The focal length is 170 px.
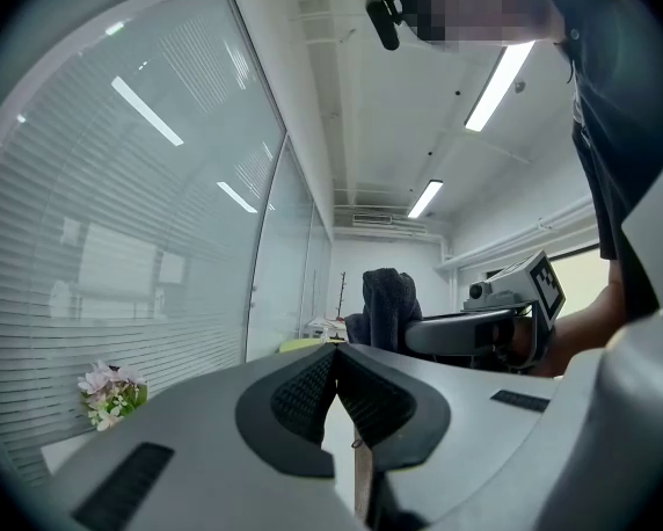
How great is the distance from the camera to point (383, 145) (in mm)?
2155

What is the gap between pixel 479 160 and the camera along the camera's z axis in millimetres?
1879

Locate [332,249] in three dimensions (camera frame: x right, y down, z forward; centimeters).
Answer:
(1.2, -33.7, 375.7)

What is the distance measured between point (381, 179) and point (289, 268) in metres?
2.443

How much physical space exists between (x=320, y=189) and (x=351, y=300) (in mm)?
2251

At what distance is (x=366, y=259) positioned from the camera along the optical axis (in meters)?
3.703

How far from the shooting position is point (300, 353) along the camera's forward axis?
0.093m

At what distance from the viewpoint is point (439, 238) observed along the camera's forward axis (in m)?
3.457

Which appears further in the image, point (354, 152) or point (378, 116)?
point (354, 152)

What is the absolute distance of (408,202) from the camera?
333.1 centimetres

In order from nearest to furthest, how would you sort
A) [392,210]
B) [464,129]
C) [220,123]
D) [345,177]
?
[220,123] < [464,129] < [345,177] < [392,210]

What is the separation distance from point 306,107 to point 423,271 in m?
3.631

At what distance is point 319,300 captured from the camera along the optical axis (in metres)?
2.816

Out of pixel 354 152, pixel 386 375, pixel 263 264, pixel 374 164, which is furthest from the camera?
pixel 374 164

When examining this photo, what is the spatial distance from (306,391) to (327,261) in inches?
129.12

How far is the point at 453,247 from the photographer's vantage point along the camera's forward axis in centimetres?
337.8

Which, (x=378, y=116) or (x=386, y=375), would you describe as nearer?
(x=386, y=375)

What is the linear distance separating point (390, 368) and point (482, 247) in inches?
131.47

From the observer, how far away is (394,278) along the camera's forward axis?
0.136 m

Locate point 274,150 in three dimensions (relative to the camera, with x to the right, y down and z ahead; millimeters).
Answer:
(-386, -764, 1003)

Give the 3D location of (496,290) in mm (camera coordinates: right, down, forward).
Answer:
(183, 30, 150)

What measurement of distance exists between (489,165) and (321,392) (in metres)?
3.422

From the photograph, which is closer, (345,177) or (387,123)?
(387,123)
